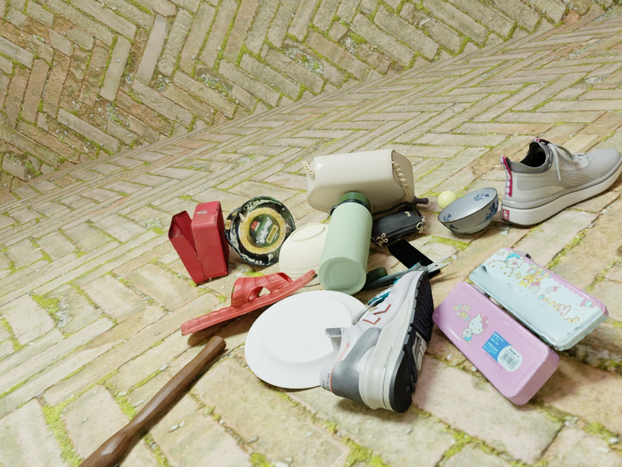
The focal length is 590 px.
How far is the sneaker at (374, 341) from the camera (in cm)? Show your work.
Edges: (402, 275), (402, 412)
Actual size across the line of sight ~ 17.9 cm
Apparent size = 412 - 275 = 137 px
Distance from the camera = focal length * actual size / apparent size = 590 * 17.9 / 137 = 77.1 cm
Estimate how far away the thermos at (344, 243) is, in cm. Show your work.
Edges: (359, 193), (338, 291)
Actual size across the line of sight ~ 17.1 cm
Apparent size = sqrt((359 - 338)**2 + (291 - 193)**2) = 100 px
Distance from the camera = focal length * actual size / apparent size = 590 * 17.1 / 100 = 100.9 cm
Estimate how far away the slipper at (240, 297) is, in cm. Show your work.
Edges: (180, 325), (316, 275)
Actual size across the line of sight ~ 24.2 cm
Apparent size = sqrt((316 - 180)**2 + (325 - 275)**2) = 145 px
Distance from the camera = focal length * actual size / apparent size = 590 * 24.2 / 145 = 98.5 cm
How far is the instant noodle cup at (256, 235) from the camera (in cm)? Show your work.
Edges: (224, 229), (295, 229)
Actual size across the line of sight ~ 14.5 cm
Apparent size = 295 - 224 = 71 px
Distance from the camera = focal length * actual size / apparent size = 590 * 14.5 / 71 = 120.5 cm
